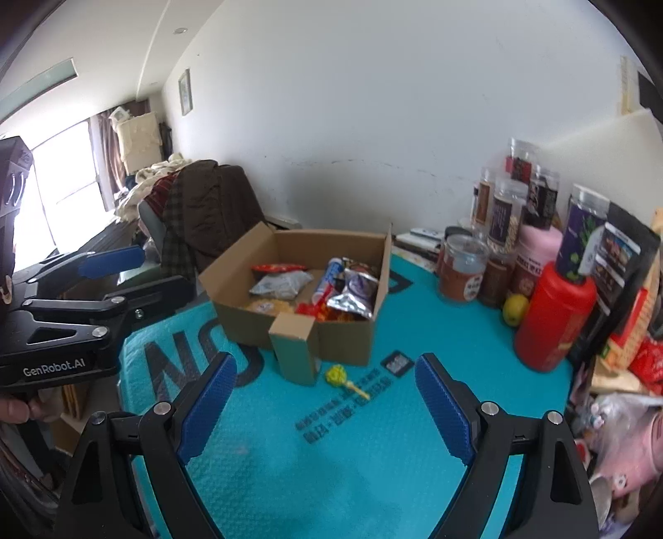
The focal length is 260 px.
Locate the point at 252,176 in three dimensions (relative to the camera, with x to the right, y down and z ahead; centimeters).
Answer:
(-37.6, -54.0, 117.7)

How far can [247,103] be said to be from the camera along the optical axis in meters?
0.933

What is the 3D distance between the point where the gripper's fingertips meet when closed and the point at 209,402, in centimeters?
6.6

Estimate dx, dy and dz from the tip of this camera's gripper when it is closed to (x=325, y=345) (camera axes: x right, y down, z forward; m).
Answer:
(-0.002, 0.044, 0.197)

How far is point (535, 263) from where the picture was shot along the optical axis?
32.6 cm

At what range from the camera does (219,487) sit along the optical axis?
198mm

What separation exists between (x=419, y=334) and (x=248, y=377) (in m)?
0.269

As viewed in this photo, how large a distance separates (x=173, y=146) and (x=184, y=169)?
2.090m

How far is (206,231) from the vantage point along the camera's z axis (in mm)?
827

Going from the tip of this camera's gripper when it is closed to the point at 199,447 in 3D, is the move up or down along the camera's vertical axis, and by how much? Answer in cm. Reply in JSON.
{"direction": "down", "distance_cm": 2.0}

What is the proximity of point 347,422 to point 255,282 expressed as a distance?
303mm

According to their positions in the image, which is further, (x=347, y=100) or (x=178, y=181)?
(x=178, y=181)

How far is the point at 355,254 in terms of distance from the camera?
0.506 m

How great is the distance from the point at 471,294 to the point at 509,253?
0.334 ft

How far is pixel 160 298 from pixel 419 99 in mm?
643

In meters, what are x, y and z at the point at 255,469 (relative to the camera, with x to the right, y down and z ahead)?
(-0.080, 0.210, 0.223)

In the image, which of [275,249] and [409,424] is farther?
[275,249]

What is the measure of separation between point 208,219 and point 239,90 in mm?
715

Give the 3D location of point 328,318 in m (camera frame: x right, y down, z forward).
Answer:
(0.002, 0.053, 0.376)

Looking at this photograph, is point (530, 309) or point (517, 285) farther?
point (517, 285)

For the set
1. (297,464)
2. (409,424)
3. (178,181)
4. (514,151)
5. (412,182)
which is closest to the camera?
(297,464)

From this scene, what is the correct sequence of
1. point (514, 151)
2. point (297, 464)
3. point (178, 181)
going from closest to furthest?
point (297, 464)
point (514, 151)
point (178, 181)

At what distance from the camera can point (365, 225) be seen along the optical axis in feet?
2.591

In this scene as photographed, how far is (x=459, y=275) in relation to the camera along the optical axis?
1.276 feet

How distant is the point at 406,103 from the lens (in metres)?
0.492

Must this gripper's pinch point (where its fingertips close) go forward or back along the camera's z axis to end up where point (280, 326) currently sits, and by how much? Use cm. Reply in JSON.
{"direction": "forward", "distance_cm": 14.8}

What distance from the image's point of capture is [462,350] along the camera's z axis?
343mm
